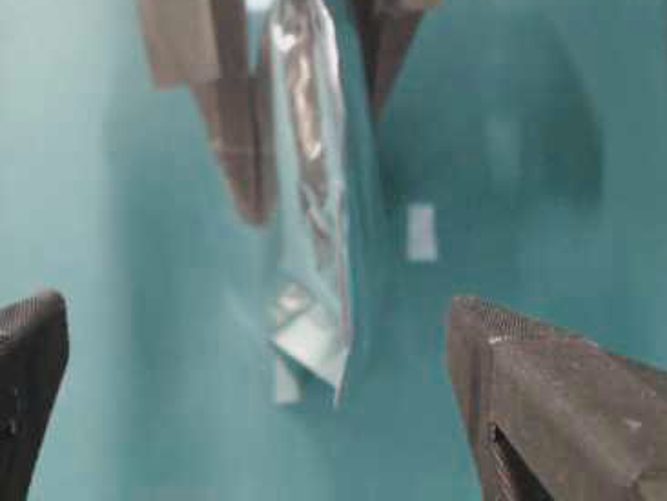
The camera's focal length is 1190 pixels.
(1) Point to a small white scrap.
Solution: [421, 232]
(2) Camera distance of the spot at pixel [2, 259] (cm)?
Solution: ~38 centimeters
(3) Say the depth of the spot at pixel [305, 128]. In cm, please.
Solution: ~22 centimeters
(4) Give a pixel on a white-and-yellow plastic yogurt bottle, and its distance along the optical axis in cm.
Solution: not in view
